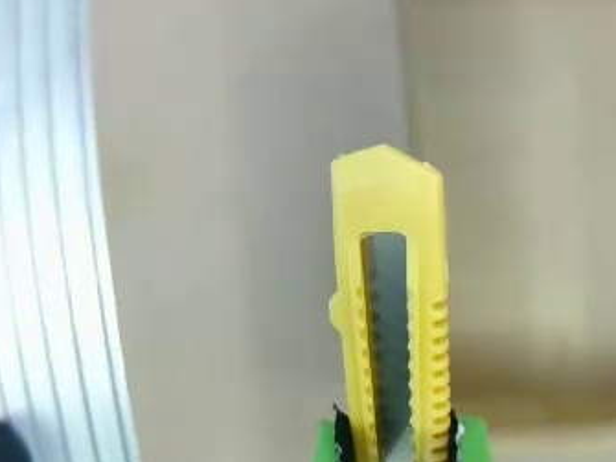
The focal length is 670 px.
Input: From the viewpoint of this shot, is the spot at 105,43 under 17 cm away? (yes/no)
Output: No.
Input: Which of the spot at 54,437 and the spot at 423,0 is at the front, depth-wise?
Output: The spot at 423,0.
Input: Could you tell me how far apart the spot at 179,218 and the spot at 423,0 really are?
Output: 18.2 cm.
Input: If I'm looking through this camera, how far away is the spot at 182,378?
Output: 38.6 cm.
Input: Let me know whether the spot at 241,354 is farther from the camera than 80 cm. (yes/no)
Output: No.
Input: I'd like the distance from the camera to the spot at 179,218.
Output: 37.8 cm.
